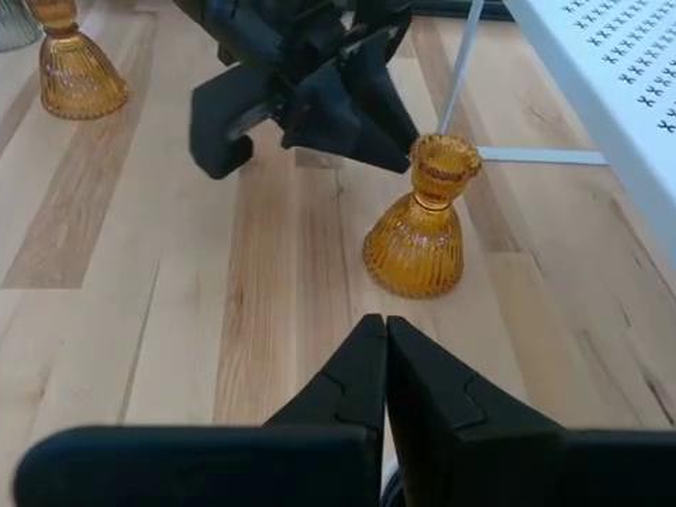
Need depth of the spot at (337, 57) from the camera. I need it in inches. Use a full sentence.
The camera is separated from the spot at (337, 57) by 10.7 inches.
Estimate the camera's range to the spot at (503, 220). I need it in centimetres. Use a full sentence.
The camera sees the spot at (503, 220) at a depth of 34.2 centimetres.
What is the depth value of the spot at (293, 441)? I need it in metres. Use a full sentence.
From the viewpoint of this photo, the spot at (293, 441) is 0.035 metres away.
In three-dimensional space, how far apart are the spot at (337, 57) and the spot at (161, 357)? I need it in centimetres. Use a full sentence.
The vector from the spot at (337, 57) to the spot at (161, 357) has a length of 20.1 centimetres.
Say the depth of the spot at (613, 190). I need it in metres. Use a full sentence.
Relative to the camera, the spot at (613, 190) sits at a depth of 0.377 metres.
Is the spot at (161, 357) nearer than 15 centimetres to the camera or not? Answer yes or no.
No
